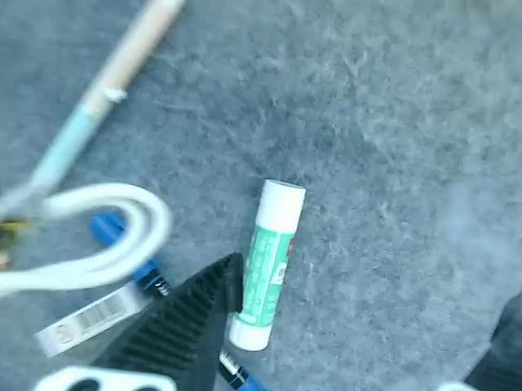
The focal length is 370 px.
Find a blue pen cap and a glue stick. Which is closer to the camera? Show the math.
Blue pen cap: pixel (110, 229), depth: about 19.6 cm
Glue stick: pixel (269, 264), depth: about 17.2 cm
Depths: 17.2 < 19.6
Closer to the camera: glue stick
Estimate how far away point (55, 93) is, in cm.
20.1
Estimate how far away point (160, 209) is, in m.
0.196
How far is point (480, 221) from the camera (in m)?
0.174
